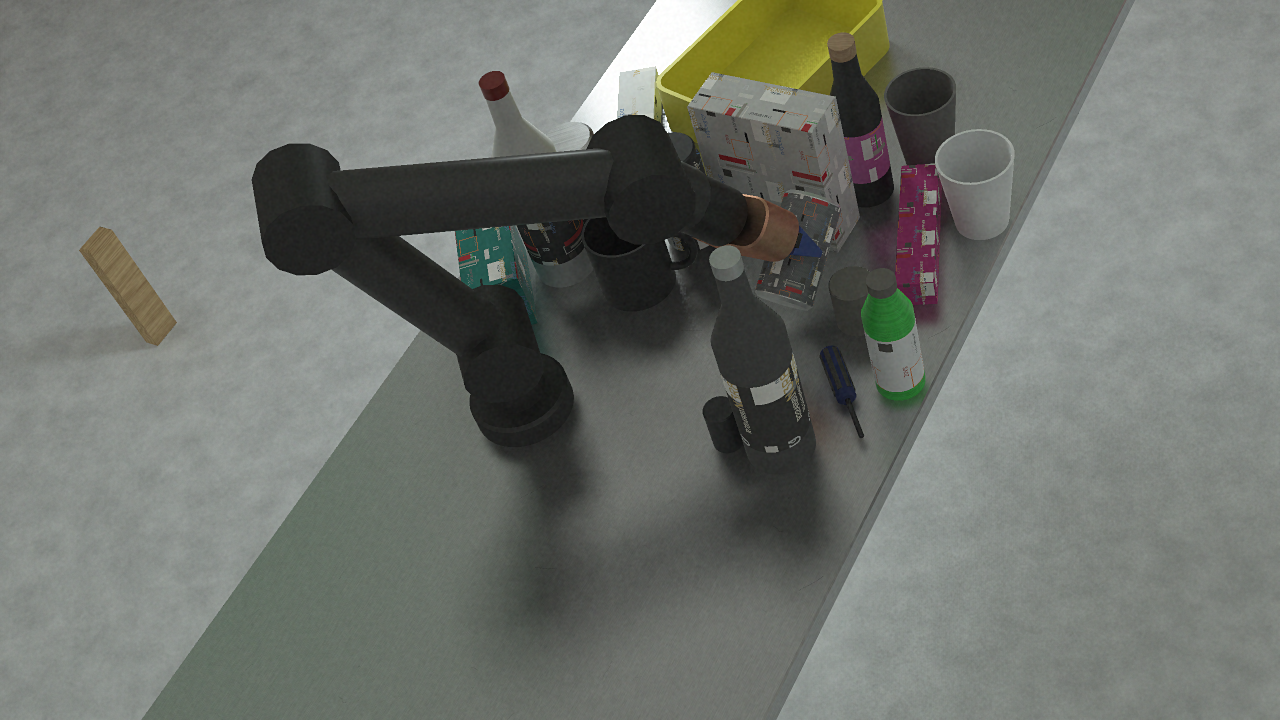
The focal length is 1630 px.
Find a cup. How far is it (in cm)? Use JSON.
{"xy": [919, 101], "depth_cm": 194.9}
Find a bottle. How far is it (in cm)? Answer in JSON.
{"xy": [759, 372], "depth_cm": 160.3}
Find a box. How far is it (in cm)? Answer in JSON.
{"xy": [919, 233], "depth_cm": 185.0}
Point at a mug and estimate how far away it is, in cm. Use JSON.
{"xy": [632, 270], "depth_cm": 187.9}
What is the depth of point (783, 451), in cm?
170.2
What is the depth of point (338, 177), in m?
1.571
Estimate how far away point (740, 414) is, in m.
1.670
